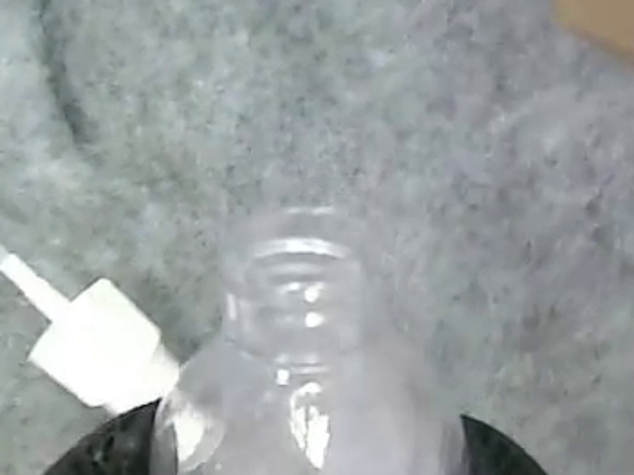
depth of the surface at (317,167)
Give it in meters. 0.175 m
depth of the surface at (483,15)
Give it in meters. 0.168 m
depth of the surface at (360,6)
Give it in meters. 0.166 m
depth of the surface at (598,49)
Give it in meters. 0.171 m
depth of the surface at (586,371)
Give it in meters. 0.194 m
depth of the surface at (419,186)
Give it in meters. 0.178 m
